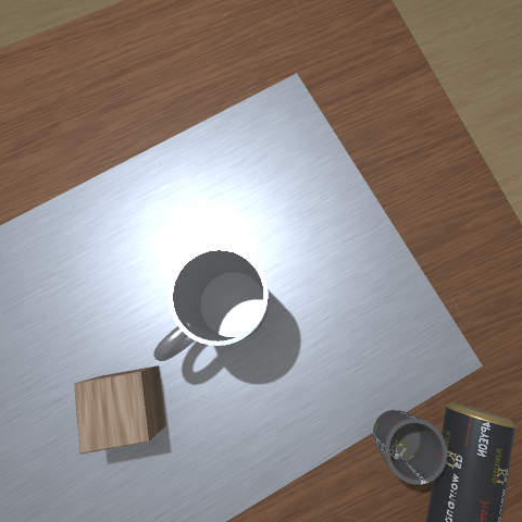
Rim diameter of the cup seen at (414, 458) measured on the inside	0.042 m
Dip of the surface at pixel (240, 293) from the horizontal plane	0°
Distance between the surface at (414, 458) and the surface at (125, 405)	0.251 m
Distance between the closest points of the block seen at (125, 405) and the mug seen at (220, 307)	0.020 m
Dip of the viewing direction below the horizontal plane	80°
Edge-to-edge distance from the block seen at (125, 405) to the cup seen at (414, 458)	0.188 m
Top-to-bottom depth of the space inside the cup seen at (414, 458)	0.042 m
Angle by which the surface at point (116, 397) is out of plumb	90°
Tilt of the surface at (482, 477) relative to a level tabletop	9°
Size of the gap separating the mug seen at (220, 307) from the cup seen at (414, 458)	0.134 m
